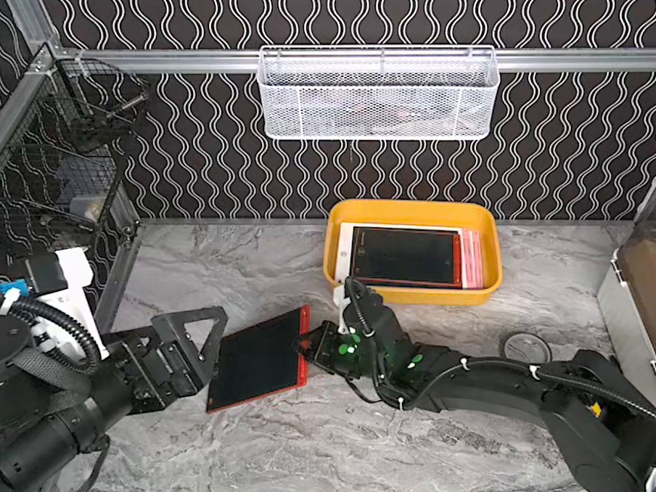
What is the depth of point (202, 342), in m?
1.030
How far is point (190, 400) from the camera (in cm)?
95.8
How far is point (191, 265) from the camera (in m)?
1.159
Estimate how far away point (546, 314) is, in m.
1.081
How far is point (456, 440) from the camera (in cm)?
91.3
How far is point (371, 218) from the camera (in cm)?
120.4
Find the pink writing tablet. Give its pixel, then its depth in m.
(473, 265), 1.125 m
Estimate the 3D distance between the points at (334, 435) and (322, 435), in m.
0.020
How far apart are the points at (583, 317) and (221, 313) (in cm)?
81.8
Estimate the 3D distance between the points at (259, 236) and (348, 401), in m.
0.444
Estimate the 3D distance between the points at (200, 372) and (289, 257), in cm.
73.8
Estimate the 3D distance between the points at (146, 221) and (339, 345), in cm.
69.5
